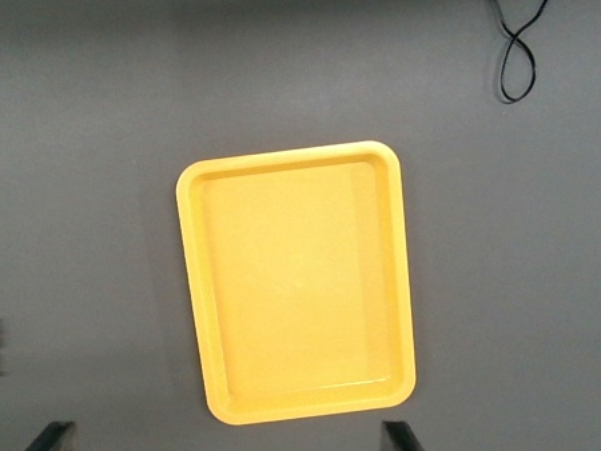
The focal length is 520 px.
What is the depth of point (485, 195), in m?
0.643
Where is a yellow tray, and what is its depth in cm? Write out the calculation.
Location: (293, 235)
Opposite edges: (284, 151), (315, 416)
Size in the image = √((315 − 284)² + (416 − 151)²) = 267 px
Actual size ≈ 33.8 cm
Distance from the camera = focal length × actual size ÷ size in the image = 520 × 33.8 ÷ 267 = 65.8 cm
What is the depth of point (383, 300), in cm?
66.2
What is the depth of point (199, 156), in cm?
63.6
